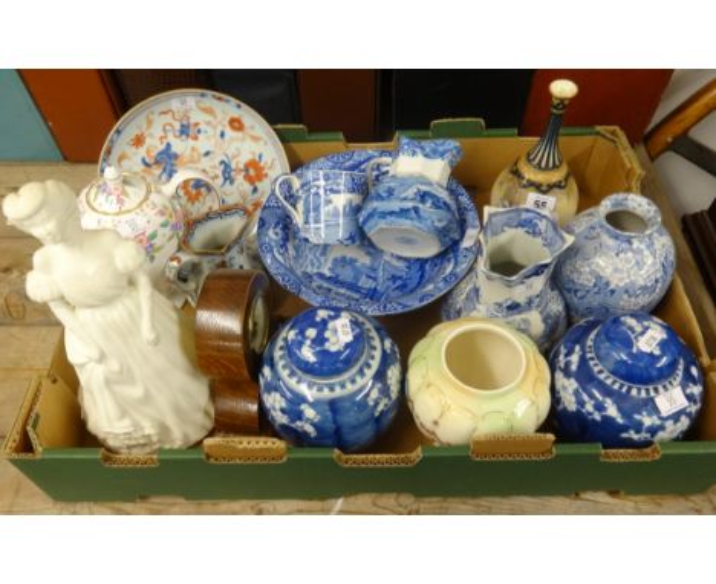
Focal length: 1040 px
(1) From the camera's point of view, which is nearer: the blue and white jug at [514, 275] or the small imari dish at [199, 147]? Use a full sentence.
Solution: Of the small imari dish at [199, 147] and the blue and white jug at [514, 275], the one nearer the lens is the blue and white jug.
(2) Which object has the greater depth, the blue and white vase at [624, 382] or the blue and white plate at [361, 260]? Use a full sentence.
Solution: Comparing the blue and white vase at [624, 382] with the blue and white plate at [361, 260], the object at greater depth is the blue and white plate.
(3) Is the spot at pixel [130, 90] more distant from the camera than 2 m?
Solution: no
